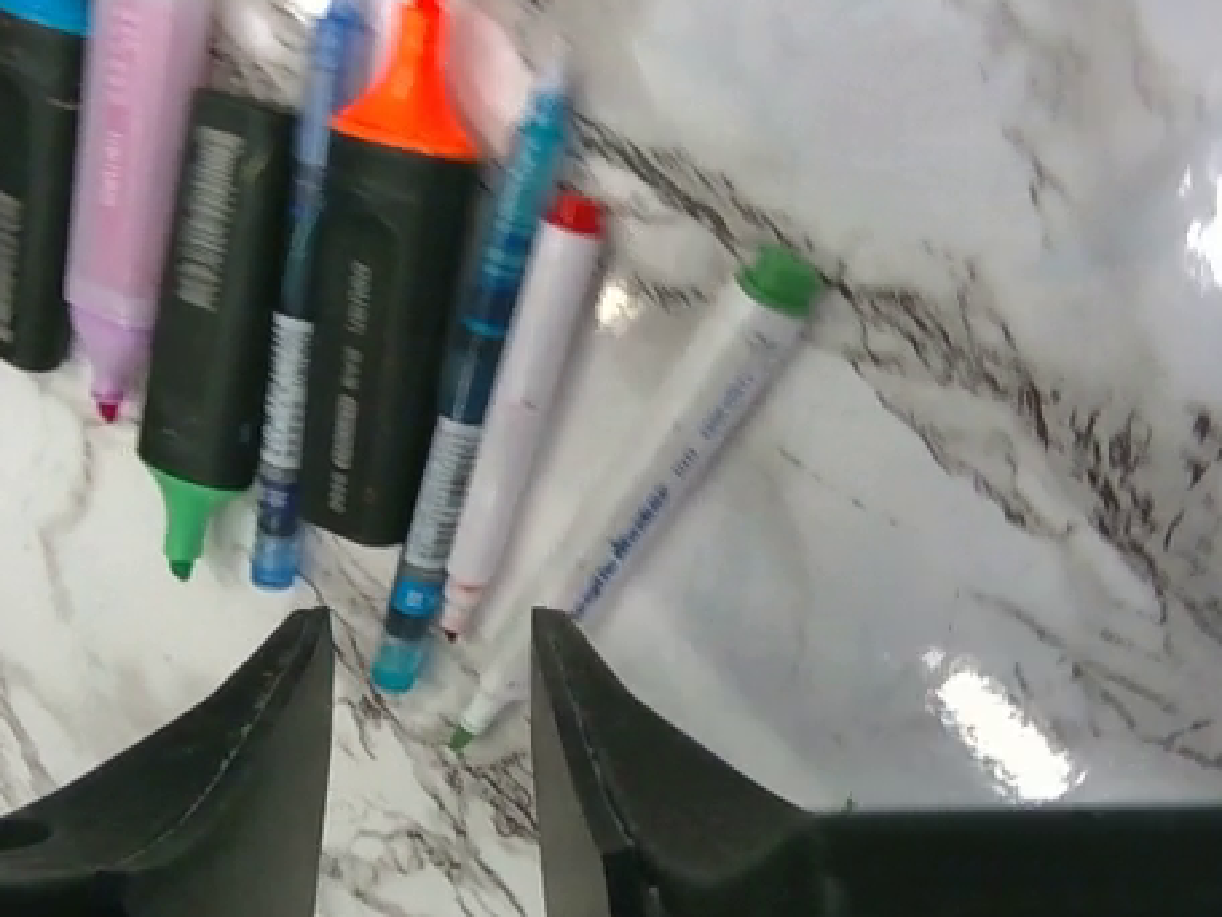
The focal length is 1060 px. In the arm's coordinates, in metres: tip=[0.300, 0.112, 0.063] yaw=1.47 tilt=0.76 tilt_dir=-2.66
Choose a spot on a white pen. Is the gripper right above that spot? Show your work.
White pen: pixel (743, 344)
Where the gripper would land: (562, 544)
Error right in the picture ≈ 0.033 m
Error up in the picture ≈ 0.039 m
Picture right, in the arm's axes = (cos(yaw), sin(yaw)) = (cos(1.47), sin(1.47)) = (0.101, 0.995)
Picture up, in the arm's axes = (-sin(yaw), cos(yaw)) = (-0.995, 0.101)
Move = error right × picture right + error up × picture up = 0.033 × (0.101, 0.995) + 0.039 × (-0.995, 0.101) = (-0.035, 0.037) m
New position = tip + move = (0.300, 0.112) + (-0.035, 0.037) = (0.265, 0.149) m
Length of the move = √((-0.035)² + 0.037²) = 0.051 m
Lined up (within 0.02 m)? 0.051 ≥ 0.02, so no
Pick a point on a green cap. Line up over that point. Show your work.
Green cap: pixel (778, 277)
Where the gripper would land: (562, 544)
Error right in the picture ≈ 0.037 m
Error up in the picture ≈ 0.048 m
Picture right, in the arm's axes = (cos(yaw), sin(yaw)) = (cos(1.47), sin(1.47)) = (0.101, 0.995)
Picture up, in the arm's axes = (-sin(yaw), cos(yaw)) = (-0.995, 0.101)
Move = error right × picture right + error up × picture up = 0.037 × (0.101, 0.995) + 0.048 × (-0.995, 0.101) = (-0.044, 0.042) m
New position = tip + move = (0.300, 0.112) + (-0.044, 0.042) = (0.256, 0.154) m
Length of the move = √((-0.044)² + 0.042²) = 0.061 m
Already lined up (within 0.02 m)? 0.061 ≥ 0.02, so no
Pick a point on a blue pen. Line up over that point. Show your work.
Blue pen: pixel (523, 194)
Where the gripper would land: (562, 544)
Error right in the picture ≈ -0.004 m
Error up in the picture ≈ 0.060 m
Picture right, in the arm's axes = (cos(yaw), sin(yaw)) = (cos(1.47), sin(1.47)) = (0.101, 0.995)
Picture up, in the arm's axes = (-sin(yaw), cos(yaw)) = (-0.995, 0.101)
Move = error right × picture right + error up × picture up = -0.004 × (0.101, 0.995) + 0.060 × (-0.995, 0.101) = (-0.060, 0.002) m
New position = tip + move = (0.300, 0.112) + (-0.060, 0.002) = (0.240, 0.114) m
Length of the move = √((-0.060)² + 0.002²) = 0.060 m
Already lined up (within 0.02 m)? 0.060 ≥ 0.02, so no
